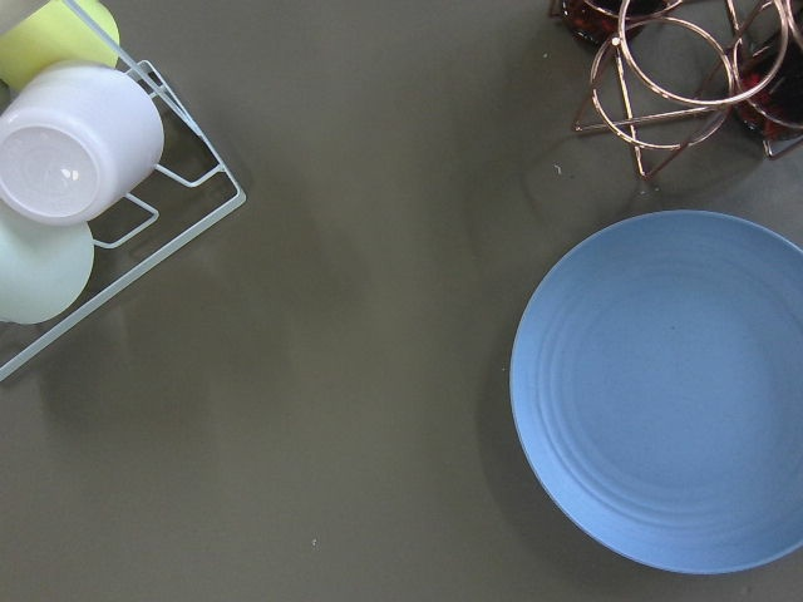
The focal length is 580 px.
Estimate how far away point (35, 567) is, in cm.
40.2
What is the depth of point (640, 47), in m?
0.430
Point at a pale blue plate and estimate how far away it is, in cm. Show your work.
Pixel: (656, 369)
Edge pixels: (656, 213), (656, 566)
Span in pixels = 566 - 213 = 353 px
Physical span ≈ 22.5 cm
Depth = focal length * physical span / span in pixels = 580 * 22.5 / 353 = 37.0 cm
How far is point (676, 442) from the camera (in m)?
0.389
